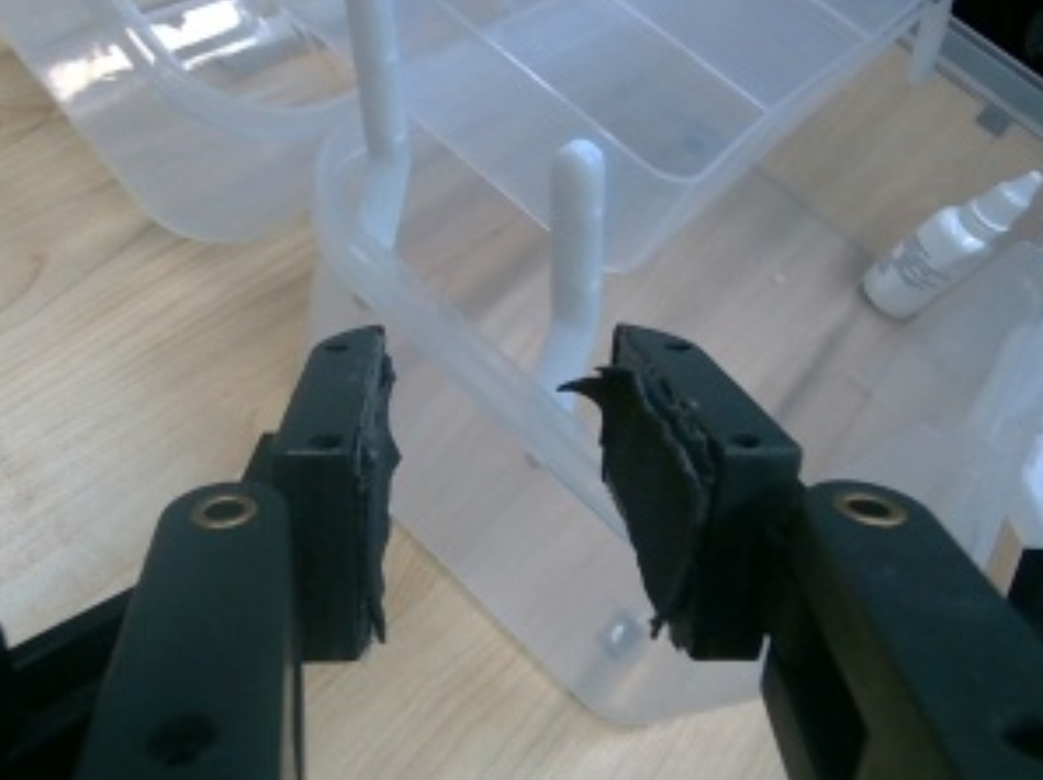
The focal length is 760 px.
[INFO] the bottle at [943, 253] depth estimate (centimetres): 35
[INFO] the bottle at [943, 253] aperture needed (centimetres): 3
